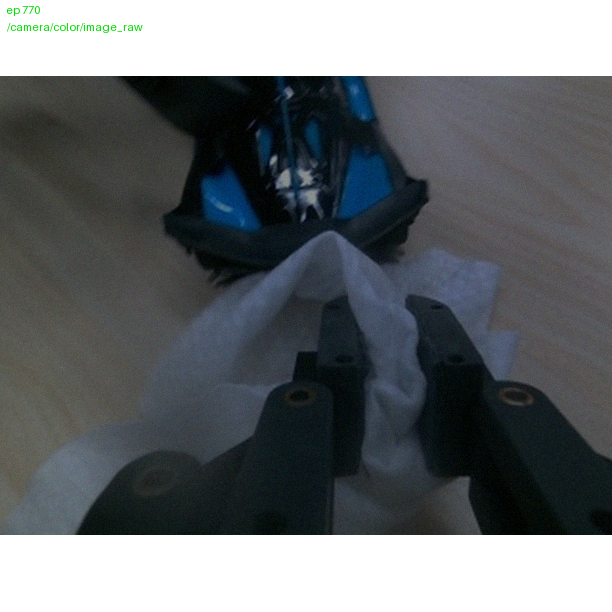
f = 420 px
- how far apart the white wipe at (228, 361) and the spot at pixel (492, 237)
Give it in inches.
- Looks like 3.8 in.
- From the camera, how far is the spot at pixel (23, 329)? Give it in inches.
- Its depth is about 5.4 in.
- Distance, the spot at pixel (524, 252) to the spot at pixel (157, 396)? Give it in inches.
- That's roughly 4.6 in.
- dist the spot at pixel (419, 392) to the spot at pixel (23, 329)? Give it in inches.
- roughly 4.9 in
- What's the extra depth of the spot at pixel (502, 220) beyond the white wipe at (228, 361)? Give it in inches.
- About 1.5 in further away.
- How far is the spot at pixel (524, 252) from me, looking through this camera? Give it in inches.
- Close to 5.1 in.
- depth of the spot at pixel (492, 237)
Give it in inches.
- Close to 5.3 in.
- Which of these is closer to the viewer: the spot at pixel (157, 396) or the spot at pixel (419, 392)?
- Looks like the spot at pixel (419, 392).
